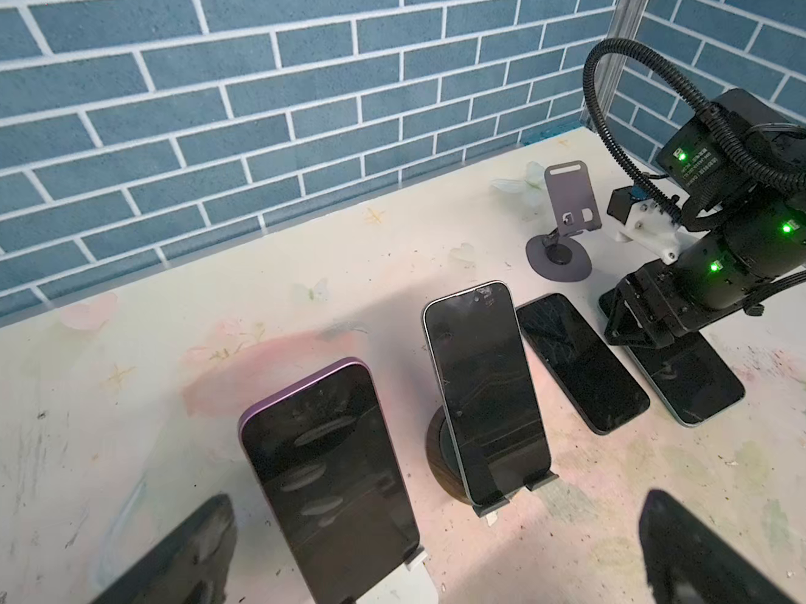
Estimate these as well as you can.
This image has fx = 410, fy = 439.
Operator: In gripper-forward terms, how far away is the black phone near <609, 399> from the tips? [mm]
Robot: About 236 mm
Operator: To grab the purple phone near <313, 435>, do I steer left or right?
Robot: Left
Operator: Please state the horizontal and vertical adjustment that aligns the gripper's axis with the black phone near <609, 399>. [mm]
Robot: 168 mm right, 200 mm down
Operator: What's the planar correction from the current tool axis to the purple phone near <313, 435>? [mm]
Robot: 65 mm left, 85 mm down
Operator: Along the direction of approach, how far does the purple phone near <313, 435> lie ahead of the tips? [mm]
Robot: About 93 mm
